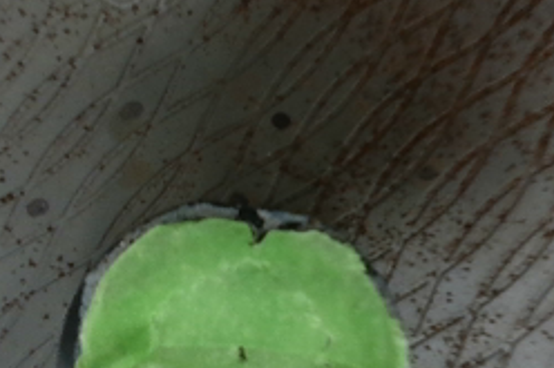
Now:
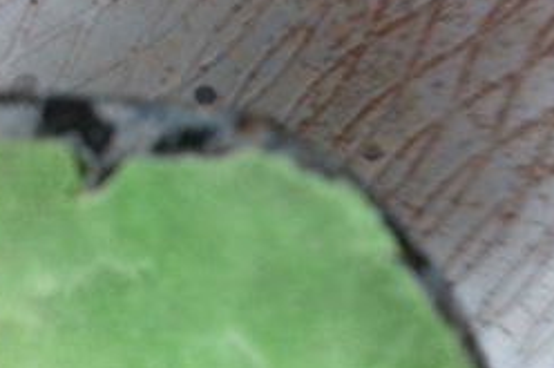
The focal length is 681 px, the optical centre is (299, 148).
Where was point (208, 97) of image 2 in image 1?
[284, 122]
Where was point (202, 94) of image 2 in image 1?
[278, 120]
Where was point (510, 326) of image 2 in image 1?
[551, 333]
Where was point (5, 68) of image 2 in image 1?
[115, 96]
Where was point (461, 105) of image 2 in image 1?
[506, 133]
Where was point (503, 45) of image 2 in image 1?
[545, 80]
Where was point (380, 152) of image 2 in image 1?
[434, 173]
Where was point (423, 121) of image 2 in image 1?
[471, 146]
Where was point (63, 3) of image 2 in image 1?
[163, 42]
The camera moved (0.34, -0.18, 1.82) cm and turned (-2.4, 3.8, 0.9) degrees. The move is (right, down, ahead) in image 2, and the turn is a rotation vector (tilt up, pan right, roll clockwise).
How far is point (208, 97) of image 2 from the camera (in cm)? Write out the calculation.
Same point in image 1: (284, 122)
Lens distortion: small
With the camera's turn undone = (284, 122) rotated by (2.4, -3.8, -0.9) degrees = (238, 94)
Parallax in x = 238 - 208 = 30 px
Pixels from centre = 238 - 299 = -61 px
Depth = (focal length · move right - pixels from centre · move ahead) / parallax = (681 · 0.34 - (-61) · 1.82) / 30 = (231.54 - (-111.02)) / 30 = 342.56 / 30 = 11.4 cm
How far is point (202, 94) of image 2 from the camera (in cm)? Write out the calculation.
Same point in image 1: (278, 120)
Lens distortion: small
With the camera's turn undone = (278, 120) rotated by (2.4, -3.8, -0.9) degrees = (232, 92)
Parallax in x = 232 - 202 = 30 px
Pixels from centre = 232 - 299 = -67 px
Depth = (focal length · move right - pixels from centre · move ahead) / parallax = (681 · 0.34 - (-67) · 1.82) / 30 = (231.54 - (-121.94)) / 30 = 353.48 / 30 = 11.8 cm
